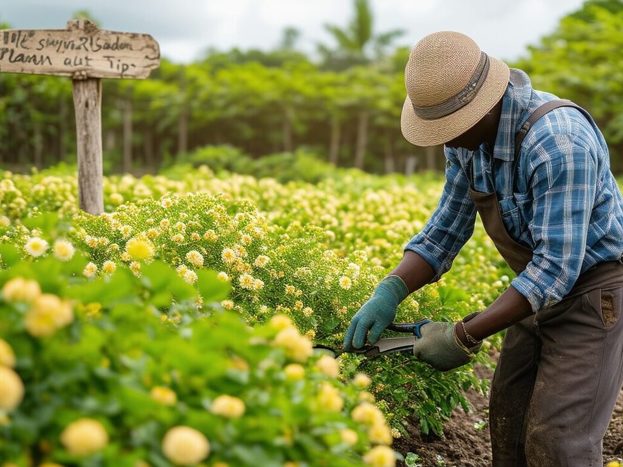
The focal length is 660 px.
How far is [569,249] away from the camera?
200cm

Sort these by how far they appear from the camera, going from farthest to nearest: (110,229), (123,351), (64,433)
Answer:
(110,229) > (123,351) > (64,433)

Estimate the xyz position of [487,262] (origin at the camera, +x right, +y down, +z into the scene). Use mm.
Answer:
(1253, 206, 4631)

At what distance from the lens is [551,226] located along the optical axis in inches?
79.0

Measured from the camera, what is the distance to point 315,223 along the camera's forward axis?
444cm

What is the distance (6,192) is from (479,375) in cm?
322

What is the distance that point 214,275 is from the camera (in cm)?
134

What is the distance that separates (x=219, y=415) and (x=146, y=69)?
316 cm

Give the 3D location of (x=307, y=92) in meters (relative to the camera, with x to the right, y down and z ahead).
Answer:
(-0.09, -3.88, 18.13)

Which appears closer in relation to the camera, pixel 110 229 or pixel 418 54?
pixel 418 54

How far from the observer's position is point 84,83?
3.96 metres

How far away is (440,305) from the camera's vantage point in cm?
279

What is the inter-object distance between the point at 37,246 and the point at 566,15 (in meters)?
29.4

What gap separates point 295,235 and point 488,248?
7.53ft

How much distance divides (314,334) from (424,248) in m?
0.57

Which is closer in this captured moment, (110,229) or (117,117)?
(110,229)

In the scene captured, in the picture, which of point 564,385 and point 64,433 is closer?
point 64,433

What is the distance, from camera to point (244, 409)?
1.14 meters

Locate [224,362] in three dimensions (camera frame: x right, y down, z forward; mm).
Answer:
(-146, 220, 1126)

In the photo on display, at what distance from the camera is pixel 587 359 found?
2.17 m

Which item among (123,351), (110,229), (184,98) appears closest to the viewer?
(123,351)

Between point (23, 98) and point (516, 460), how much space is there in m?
14.1

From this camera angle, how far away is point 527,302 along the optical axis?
2.07 m
